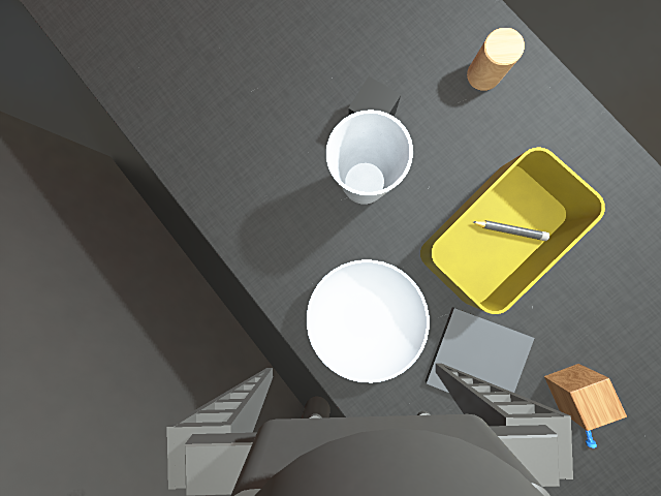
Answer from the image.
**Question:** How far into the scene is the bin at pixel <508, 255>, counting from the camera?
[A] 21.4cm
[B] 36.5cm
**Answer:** B

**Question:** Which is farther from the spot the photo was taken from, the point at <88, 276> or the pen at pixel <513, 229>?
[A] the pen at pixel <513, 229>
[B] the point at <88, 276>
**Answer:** B

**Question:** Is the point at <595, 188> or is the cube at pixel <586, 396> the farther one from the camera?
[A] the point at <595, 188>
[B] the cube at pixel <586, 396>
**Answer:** A

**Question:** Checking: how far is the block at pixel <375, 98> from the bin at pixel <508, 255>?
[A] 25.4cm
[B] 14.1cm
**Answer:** A

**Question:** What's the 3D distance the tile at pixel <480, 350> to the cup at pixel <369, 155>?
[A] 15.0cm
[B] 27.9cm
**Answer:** B

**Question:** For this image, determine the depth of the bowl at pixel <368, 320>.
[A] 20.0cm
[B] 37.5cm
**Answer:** B

